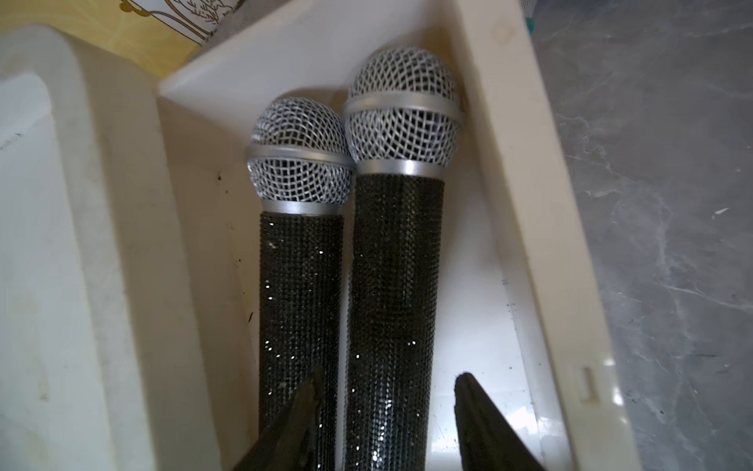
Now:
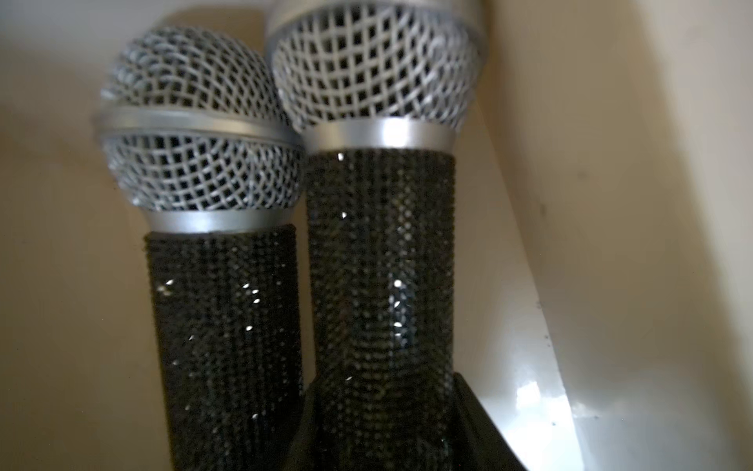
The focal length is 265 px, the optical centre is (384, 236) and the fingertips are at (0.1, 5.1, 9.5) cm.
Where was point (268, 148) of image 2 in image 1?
[336, 169]
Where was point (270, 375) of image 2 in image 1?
[323, 304]
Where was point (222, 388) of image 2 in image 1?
[297, 307]
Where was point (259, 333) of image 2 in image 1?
[320, 277]
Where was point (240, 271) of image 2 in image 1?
[314, 238]
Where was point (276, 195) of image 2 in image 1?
[337, 196]
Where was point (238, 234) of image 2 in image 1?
[315, 216]
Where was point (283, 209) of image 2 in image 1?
[339, 204]
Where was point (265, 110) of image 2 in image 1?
[337, 146]
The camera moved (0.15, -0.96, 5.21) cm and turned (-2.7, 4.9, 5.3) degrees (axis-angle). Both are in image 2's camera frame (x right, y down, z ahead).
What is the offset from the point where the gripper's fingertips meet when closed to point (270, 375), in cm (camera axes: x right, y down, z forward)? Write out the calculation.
In image 1: (323, 304)
Lens distortion: small
With the camera's turn undone = (323, 304) rotated by (2.7, -4.9, -5.3) degrees = (306, 299)
Disparity in y = 299 - 375 = -76 px
Pixels from centre = 299 - 236 = 63 px
Depth = (focal length * move down - pixels from centre * move ahead) / disparity = (265 * (-0.96) - 63 * 5.21) / (-76) = (-254.4 - 328.23) / (-76) = -582.63 / (-76) = 7.7 cm
Right of the camera ~ -3.3 cm
Down from the camera ~ 3.7 cm
Offset = (right, down, depth) - fingertips = (-3.3, 3.7, 7.7) - (0.1, 5.1, 9.5) = (-3.4, -1.4, -1.8) cm
Is that point where the fingertips would close? no
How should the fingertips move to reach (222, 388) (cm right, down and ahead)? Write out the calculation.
In image 1: (297, 307)
Lens distortion: small
With the camera's turn undone = (297, 307) rotated by (2.7, -4.9, -5.3) degrees = (279, 305)
Disparity in y = 305 - 388 = -83 px
Pixels from centre = 305 - 236 = 69 px
Depth = (focal length * move down - pixels from centre * move ahead) / disparity = (265 * (-0.96) - 69 * 5.21) / (-83) = (-254.4 - 359.49) / (-83) = -613.89 / (-83) = 7.4 cm
Right of the camera ~ -4.6 cm
Down from the camera ~ 4.0 cm
Offset = (right, down, depth) - fingertips = (-4.6, 4.0, 7.4) - (0.1, 5.1, 9.5) = (-4.7, -1.1, -2.1) cm
Is that point where the fingertips would close? no
